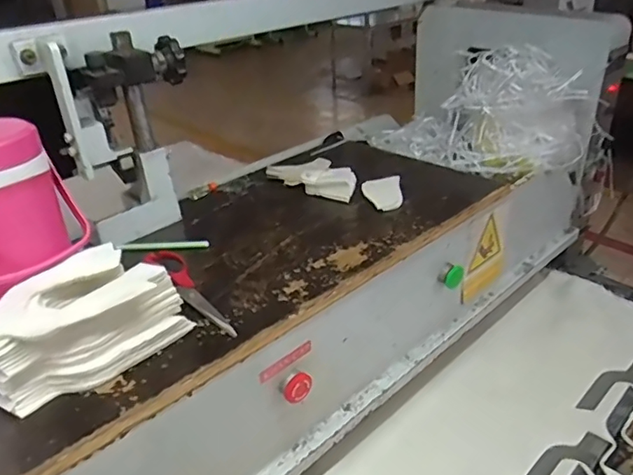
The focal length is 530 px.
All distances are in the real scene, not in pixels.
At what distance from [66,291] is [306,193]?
451 mm

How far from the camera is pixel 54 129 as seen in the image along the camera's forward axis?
0.767m

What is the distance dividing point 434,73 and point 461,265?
62.5cm

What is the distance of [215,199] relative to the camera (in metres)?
0.953

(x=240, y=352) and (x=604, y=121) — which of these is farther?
(x=604, y=121)

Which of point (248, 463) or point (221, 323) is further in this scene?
point (248, 463)

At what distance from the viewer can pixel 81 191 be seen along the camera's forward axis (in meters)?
0.938

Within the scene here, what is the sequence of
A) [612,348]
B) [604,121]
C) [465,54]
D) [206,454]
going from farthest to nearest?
[465,54]
[604,121]
[612,348]
[206,454]

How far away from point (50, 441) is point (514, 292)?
81.2 centimetres

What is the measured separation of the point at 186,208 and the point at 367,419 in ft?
1.503

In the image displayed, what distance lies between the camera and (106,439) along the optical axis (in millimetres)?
505

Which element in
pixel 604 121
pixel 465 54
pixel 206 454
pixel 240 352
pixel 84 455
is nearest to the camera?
pixel 84 455

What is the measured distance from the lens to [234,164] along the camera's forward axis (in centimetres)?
226.6

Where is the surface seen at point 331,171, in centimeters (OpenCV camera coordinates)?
(2.7, -11.7, 94.9)

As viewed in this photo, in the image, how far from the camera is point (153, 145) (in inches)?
32.51

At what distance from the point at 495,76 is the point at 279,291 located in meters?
0.652

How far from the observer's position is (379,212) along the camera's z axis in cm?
84.3

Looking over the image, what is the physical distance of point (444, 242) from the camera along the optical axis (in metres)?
0.806

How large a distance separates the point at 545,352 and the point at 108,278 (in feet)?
2.474

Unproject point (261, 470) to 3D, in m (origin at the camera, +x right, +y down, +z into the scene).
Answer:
(-0.071, 0.303, 0.700)

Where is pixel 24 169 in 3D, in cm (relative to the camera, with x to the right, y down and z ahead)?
(-30.9, -7.2, 58.0)

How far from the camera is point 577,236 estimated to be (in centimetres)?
116.3

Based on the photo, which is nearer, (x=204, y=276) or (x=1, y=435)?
(x=1, y=435)
